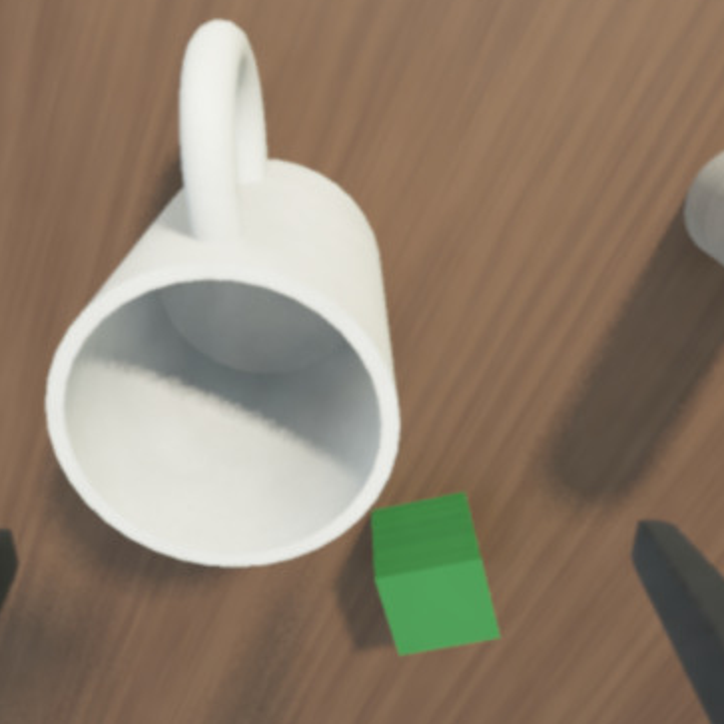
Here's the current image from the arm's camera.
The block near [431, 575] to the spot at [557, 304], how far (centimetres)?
about 8.5 centimetres
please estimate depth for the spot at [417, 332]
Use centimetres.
about 22.1 centimetres
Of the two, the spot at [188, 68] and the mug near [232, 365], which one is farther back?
the mug near [232, 365]
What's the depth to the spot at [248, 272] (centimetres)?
about 12.7 centimetres
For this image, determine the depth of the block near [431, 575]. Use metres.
about 0.223 metres
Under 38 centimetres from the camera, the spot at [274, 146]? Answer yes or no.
yes
